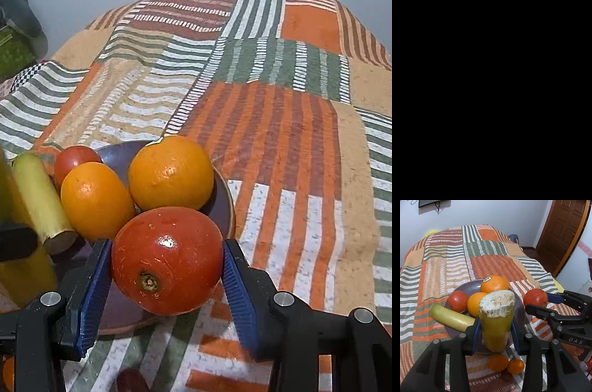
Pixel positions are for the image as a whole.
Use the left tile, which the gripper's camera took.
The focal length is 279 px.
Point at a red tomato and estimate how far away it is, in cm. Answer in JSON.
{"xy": [168, 260], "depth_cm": 9.4}
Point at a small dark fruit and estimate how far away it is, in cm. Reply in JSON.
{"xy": [132, 387], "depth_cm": 12.5}
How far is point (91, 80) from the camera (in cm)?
41.0
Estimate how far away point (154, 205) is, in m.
0.19
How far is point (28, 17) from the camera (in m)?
1.22
